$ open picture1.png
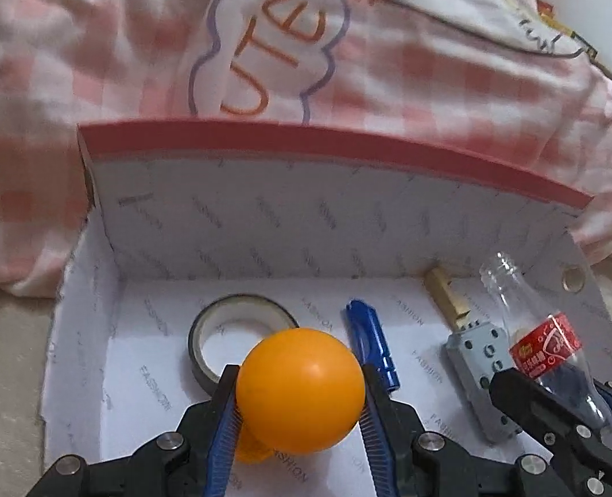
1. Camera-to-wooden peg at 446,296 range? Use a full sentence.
The depth of the wooden peg at 446,296 is 0.193 m.
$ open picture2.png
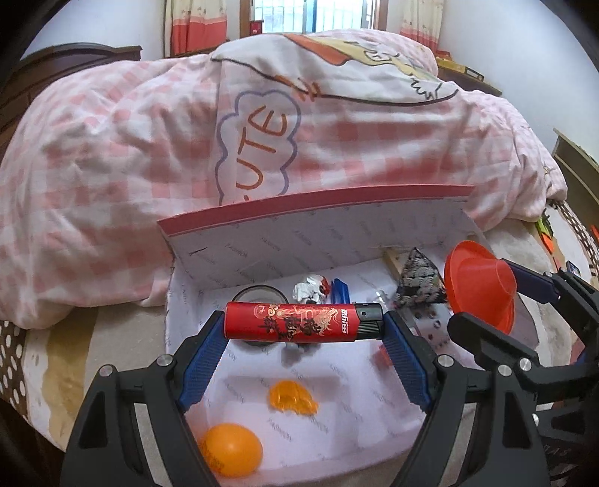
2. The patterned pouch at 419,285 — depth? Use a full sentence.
Looking through the camera, the patterned pouch at 419,285 is about 0.161 m away.
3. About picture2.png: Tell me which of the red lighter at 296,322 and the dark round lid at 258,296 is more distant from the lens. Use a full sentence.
For the red lighter at 296,322 versus the dark round lid at 258,296, the deeper object is the dark round lid.
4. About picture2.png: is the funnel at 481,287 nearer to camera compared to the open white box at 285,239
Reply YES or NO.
YES.
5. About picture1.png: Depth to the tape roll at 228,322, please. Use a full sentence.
The camera sees the tape roll at 228,322 at a depth of 0.160 m.
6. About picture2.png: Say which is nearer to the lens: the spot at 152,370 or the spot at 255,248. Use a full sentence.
From the camera's viewpoint, the closer of the spot at 152,370 and the spot at 255,248 is the spot at 152,370.
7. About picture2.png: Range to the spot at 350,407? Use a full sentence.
Relative to the camera, the spot at 350,407 sits at a depth of 0.137 m.
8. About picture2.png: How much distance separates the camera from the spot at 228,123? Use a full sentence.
The spot at 228,123 appears at a camera distance of 0.155 m.
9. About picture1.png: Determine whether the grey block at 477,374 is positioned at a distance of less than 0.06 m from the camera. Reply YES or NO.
NO.
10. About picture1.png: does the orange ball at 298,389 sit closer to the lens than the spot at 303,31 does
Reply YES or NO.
YES.
